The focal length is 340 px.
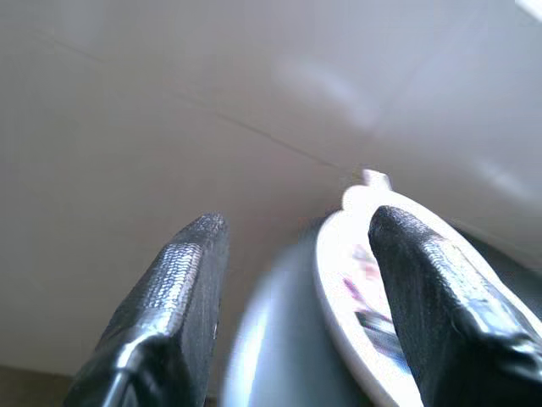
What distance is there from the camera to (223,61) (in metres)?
0.349

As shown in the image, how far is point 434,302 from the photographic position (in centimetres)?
6.6

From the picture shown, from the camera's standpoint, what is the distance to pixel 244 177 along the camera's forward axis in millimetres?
436

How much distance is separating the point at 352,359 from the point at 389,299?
106mm

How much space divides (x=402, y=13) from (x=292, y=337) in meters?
0.318

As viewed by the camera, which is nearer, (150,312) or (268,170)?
(150,312)

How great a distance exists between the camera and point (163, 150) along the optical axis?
407mm

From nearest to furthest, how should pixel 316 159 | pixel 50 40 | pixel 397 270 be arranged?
pixel 397 270
pixel 50 40
pixel 316 159

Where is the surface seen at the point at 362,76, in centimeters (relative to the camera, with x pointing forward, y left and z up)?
(37.1, -9.9, 13.3)

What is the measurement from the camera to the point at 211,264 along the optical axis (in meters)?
0.079

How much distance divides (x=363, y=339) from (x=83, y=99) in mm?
359

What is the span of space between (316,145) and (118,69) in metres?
0.231

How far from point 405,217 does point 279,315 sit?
0.509 feet

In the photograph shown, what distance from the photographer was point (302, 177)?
0.442m

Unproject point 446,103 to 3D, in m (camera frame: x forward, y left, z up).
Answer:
(0.398, -0.204, 0.111)

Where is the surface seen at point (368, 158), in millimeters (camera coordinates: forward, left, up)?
(432, -123, 52)

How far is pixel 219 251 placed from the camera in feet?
0.297

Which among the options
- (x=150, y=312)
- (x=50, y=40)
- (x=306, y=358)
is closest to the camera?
(x=150, y=312)

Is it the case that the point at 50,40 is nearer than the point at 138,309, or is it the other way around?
the point at 138,309

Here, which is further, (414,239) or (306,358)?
(306,358)

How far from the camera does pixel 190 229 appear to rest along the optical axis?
86 millimetres

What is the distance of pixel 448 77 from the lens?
379 mm

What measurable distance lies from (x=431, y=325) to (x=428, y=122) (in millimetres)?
394
